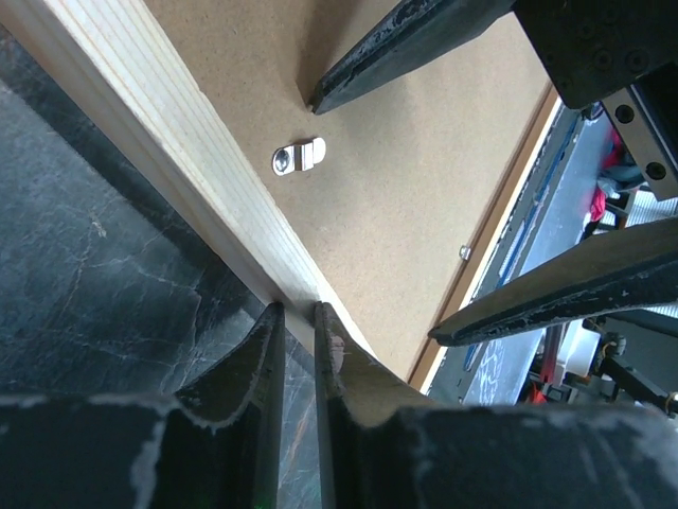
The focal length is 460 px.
Ranking the spot at pixel (612,435) and the spot at pixel (5,298) by distance from the camera, which comes out farther?
=> spot at pixel (5,298)
Ranking the spot at pixel (6,252) and the spot at pixel (322,338) by distance from the camera, which comes out farther?
=> spot at pixel (322,338)
Ranking the spot at pixel (22,275) and the spot at pixel (218,100) by distance from the camera, which comes out farther?
=> spot at pixel (218,100)
How far away does the spot at pixel (147,161) sit from the point where this was shot in cm? A rough figure will do. Number only.
=> 9
How far is the spot at pixel (218,100) away from the spot at pixel (5,298) in cm? A rough figure will do. Number only.
=> 6
